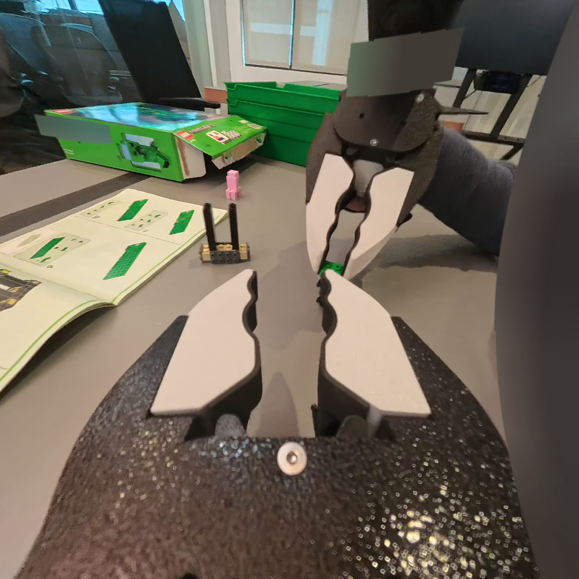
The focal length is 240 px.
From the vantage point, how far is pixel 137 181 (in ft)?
1.374

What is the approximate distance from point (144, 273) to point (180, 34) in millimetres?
4640

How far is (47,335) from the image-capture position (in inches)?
6.74

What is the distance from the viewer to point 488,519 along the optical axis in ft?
0.140

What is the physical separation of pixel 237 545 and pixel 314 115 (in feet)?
1.880

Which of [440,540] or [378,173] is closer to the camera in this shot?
[440,540]

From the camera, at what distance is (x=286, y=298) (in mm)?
241

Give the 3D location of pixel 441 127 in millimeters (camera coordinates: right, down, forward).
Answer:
(111, -118, 177)

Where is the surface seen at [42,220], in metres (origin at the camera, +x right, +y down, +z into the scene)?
(-0.314, -0.088, 0.309)

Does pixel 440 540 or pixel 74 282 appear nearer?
pixel 440 540

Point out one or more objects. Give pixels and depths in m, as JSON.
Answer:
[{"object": "green cardboard box", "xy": [141, 141], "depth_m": 0.401}, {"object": "open paper instruction booklet", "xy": [94, 250], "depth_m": 0.269}, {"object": "grey table", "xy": [282, 313], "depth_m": 0.226}]

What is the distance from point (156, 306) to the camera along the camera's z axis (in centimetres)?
22.1

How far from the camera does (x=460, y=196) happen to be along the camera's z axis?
262 mm

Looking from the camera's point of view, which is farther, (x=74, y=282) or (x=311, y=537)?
(x=74, y=282)

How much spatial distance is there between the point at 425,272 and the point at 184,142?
41.3 cm

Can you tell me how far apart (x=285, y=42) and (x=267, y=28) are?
0.281 m

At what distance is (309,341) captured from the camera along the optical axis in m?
0.206

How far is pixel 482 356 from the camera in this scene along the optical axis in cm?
20.8
